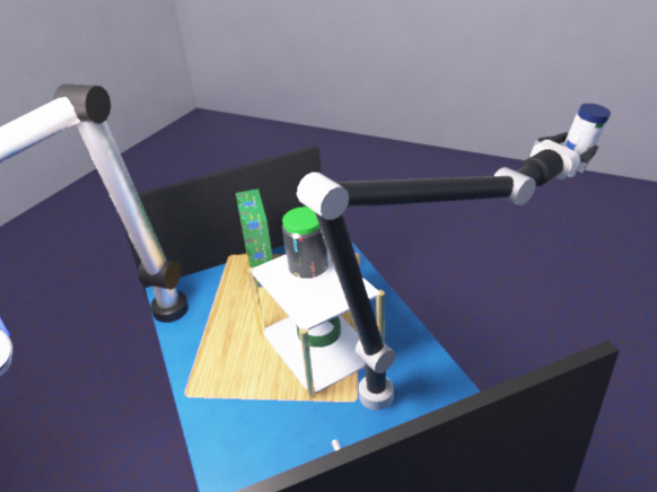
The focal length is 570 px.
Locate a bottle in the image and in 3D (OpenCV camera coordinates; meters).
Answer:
[587,128], at (0.504, -0.231, 1.147)

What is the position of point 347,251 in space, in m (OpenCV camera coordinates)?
(0.028, 0.008, 0.881)

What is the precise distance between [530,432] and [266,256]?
2.536 feet

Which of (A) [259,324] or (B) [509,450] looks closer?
(B) [509,450]

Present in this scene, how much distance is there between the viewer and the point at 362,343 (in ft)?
3.448

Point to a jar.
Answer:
(304, 244)

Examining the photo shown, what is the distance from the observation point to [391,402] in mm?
1152

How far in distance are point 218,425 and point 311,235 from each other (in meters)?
0.427

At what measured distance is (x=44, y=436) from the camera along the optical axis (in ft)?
7.090

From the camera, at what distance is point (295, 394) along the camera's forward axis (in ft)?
3.901

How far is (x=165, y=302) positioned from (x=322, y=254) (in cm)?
45.2

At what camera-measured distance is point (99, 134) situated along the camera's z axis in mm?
1041

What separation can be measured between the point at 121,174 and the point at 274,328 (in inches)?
19.76

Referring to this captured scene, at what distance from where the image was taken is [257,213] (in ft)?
4.529

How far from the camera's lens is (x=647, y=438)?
2.057 metres

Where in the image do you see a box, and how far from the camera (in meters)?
[254, 229], 1.365 meters

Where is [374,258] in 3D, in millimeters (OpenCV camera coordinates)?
(233, 66, 2943)

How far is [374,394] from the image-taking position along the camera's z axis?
3.731 ft

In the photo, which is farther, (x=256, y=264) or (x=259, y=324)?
(x=256, y=264)
